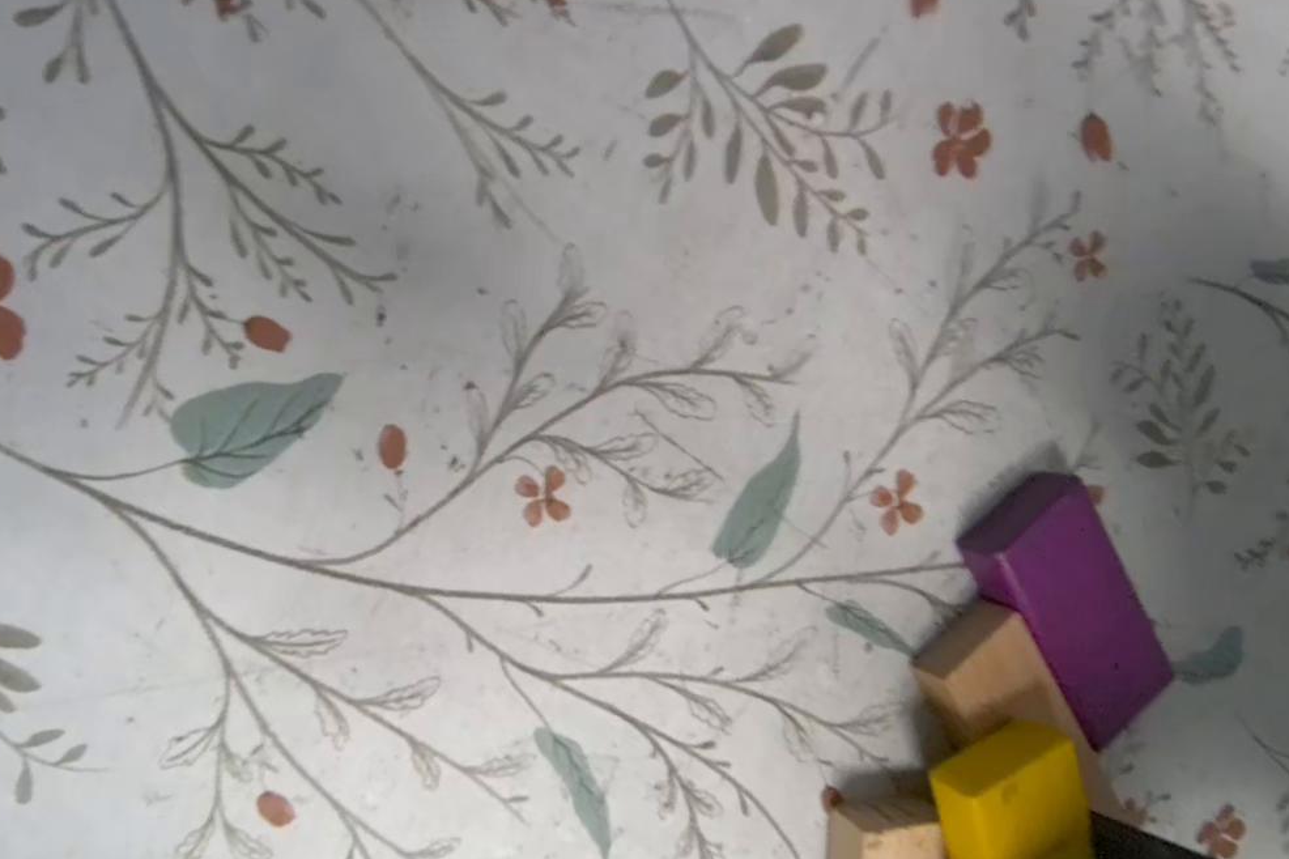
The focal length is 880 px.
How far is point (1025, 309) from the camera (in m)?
0.211
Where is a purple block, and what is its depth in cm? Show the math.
Position in the image: (1036, 552)
Edge pixels: (1003, 498), (1149, 701)
Apparent span = sqrt((1149 - 1003)^2 + (701 - 498)^2) = 250 px
Real span ≈ 6.2 cm
Depth = focal length * real span / apparent span = 880 * 6.2 / 250 = 21.8 cm
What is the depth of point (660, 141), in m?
0.183
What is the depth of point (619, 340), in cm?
18.5
